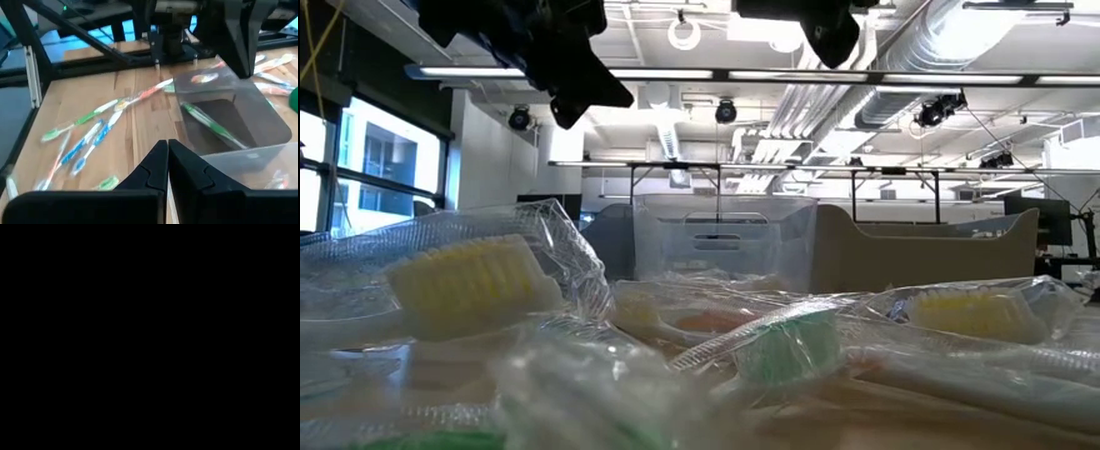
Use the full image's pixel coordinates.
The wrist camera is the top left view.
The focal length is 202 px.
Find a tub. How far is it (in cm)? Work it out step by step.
Location: (231, 115)
Endpoints: (181, 115), (268, 102)
Apparent size = sqrt((268 - 181)^2 + (115 - 102)^2) = 88 px
True size: about 15.8 cm
Depth = focal length * true size / apparent size = 202 * 15.8 / 88 = 36.3 cm
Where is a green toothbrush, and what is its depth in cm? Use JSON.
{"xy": [209, 124], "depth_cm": 38.1}
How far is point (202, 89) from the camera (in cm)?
43.5
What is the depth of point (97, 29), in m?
0.752
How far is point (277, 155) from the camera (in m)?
0.274
